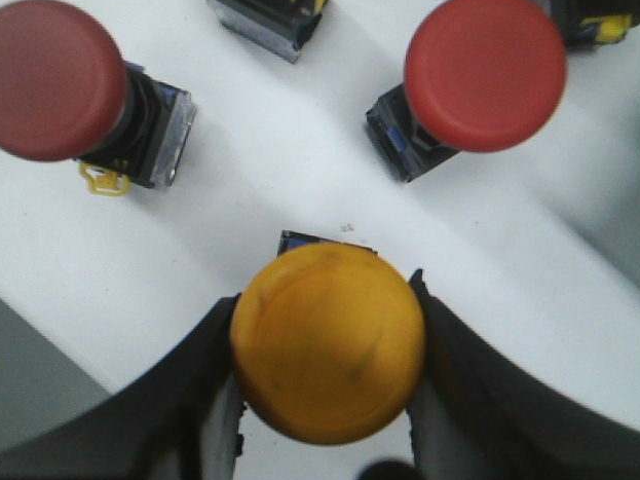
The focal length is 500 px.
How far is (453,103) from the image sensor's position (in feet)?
0.386

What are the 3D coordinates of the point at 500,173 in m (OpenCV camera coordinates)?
(0.070, -0.026, 0.194)

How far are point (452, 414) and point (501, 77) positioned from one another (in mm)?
76

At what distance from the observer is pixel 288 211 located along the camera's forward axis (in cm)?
19.4

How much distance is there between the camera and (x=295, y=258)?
104mm

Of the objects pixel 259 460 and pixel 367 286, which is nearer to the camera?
pixel 367 286

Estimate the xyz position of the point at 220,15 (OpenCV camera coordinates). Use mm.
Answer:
(-36, -81, 179)

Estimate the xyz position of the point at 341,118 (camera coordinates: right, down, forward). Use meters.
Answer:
(0.008, -0.047, 0.193)

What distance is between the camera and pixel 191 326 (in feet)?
0.640

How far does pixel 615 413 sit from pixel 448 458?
14.2 cm

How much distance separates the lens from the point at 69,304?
0.637 feet

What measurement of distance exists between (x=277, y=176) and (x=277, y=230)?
0.069 feet

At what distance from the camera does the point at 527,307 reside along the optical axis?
19.6 centimetres

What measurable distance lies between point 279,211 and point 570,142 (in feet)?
0.379

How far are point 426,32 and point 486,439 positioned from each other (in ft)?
0.291

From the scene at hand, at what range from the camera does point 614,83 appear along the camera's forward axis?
19.3cm

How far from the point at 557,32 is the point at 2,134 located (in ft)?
0.433

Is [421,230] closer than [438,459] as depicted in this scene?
No

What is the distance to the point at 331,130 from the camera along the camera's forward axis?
0.634 ft

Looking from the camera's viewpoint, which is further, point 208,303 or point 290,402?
point 208,303

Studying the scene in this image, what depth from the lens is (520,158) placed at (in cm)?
19.4
